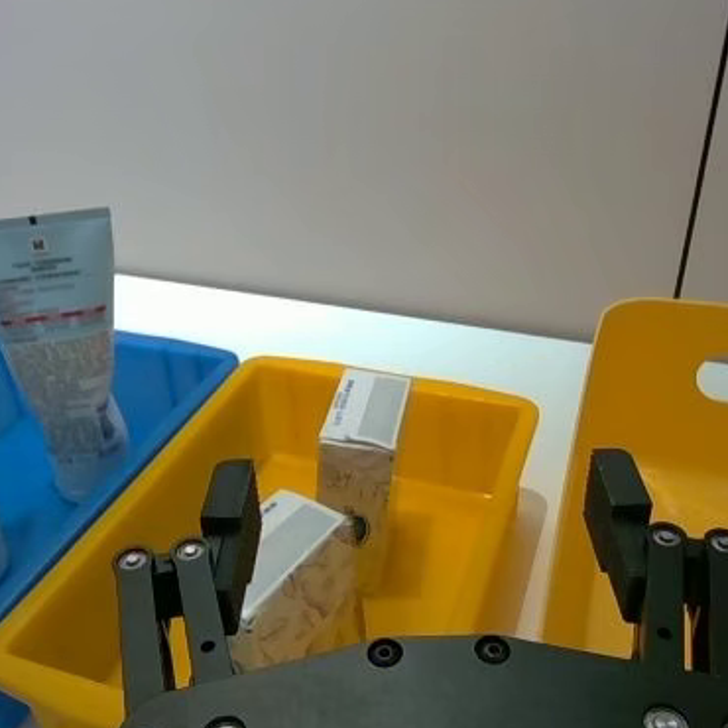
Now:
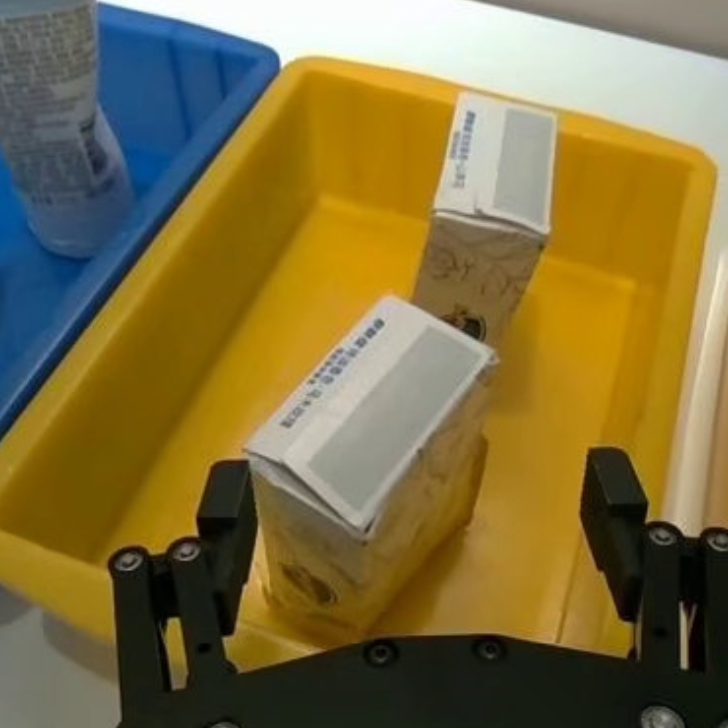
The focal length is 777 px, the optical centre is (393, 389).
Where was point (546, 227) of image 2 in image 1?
[392, 445]
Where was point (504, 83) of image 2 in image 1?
[416, 369]
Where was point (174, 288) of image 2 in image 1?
[152, 507]
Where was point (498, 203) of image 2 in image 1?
[361, 432]
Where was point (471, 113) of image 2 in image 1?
[351, 380]
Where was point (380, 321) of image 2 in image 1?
[274, 503]
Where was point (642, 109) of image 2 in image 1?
[518, 380]
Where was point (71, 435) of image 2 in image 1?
[70, 603]
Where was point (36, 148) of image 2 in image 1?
[65, 422]
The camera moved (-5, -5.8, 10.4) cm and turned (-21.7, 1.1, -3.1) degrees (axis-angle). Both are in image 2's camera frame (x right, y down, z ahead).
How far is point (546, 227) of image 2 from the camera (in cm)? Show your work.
Same point in image 1: (392, 445)
Lens distortion: small
Without the rotation = (392, 445) rotated by (21.7, -1.1, 3.1) degrees = (382, 142)
Shift in x = 382 - 546 = -164 px
Pixels from centre = 382 - 393 = -11 px
Depth = (focal length × move right - pixels from centre × move ahead) / shift = (777 × (-5) - (-11) × 10.4) / (-164) = (-3885 - (-114.4)) / (-164) = -3770.6 / (-164) = 23.0 cm
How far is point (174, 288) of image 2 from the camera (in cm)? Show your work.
Same point in image 1: (152, 507)
Lens distortion: small
Without the rotation = (152, 507) rotated by (21.7, -1.1, 3.1) degrees = (133, 194)
Shift in y = 194 - 288 = -94 px
Pixels from centre = 194 - 389 = -195 px
Depth = (focal length × move down - pixels from centre × move ahead) / shift = (777 × (-5.8) - (-195) × 10.4) / (-94) = (-4506.6 - (-2028)) / (-94) = -2478.6 / (-94) = 26.4 cm
